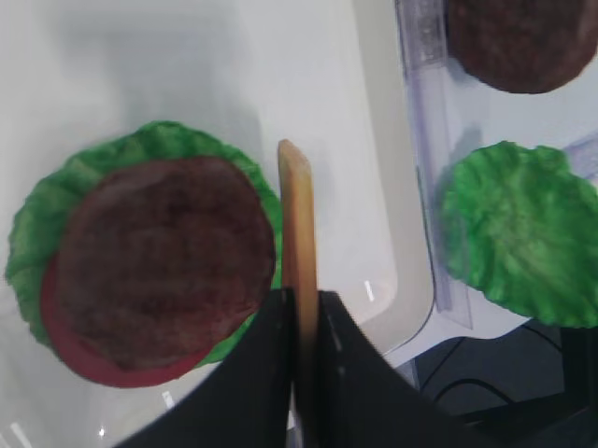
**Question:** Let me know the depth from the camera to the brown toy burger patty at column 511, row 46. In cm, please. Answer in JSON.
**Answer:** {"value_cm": 23.6}

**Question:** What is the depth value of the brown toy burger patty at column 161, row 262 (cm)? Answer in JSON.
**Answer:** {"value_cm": 18.7}

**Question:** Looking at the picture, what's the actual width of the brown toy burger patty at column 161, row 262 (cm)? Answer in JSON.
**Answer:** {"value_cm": 8.8}

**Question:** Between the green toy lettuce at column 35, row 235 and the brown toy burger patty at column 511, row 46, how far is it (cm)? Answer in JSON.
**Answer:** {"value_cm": 23.9}

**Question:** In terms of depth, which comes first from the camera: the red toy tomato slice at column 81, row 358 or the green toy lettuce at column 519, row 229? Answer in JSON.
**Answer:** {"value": "red toy tomato slice"}

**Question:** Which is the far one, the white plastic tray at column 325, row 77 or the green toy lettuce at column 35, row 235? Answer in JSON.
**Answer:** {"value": "white plastic tray"}

